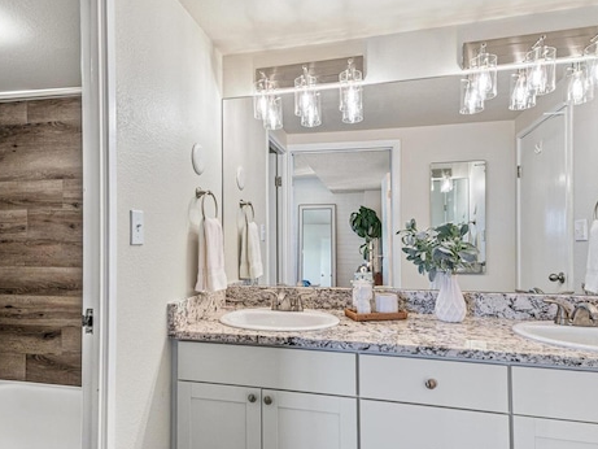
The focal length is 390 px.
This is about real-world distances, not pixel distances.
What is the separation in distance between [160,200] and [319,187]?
853mm

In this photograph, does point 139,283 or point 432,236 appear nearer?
point 139,283

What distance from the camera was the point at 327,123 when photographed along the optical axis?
2.05 meters

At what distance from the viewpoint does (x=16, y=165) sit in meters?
2.25

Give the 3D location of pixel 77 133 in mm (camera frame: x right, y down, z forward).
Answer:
(-1306, -536, 2240)

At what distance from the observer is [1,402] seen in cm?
218

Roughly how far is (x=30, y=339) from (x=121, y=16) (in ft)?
6.35

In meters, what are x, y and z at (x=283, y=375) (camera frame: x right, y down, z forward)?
(-0.06, 0.57, 1.47)

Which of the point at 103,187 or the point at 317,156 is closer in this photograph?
the point at 103,187

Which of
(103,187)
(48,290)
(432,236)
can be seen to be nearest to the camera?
(103,187)

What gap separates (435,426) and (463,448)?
0.34 ft

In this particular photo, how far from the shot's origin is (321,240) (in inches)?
80.9

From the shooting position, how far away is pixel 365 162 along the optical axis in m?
2.02

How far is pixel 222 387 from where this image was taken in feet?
4.95

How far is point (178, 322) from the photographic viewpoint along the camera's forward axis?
158cm

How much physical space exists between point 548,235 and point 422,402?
1.04 meters

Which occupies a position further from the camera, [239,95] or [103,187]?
[239,95]

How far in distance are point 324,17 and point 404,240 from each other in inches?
43.8

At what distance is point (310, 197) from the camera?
6.77 ft

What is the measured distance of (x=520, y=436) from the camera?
1.29m

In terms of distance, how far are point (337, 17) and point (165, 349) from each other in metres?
1.64

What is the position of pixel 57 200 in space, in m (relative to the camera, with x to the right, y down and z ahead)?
(-1.42, -0.14, 2.23)

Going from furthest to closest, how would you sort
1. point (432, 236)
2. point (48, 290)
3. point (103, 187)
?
point (48, 290) → point (432, 236) → point (103, 187)
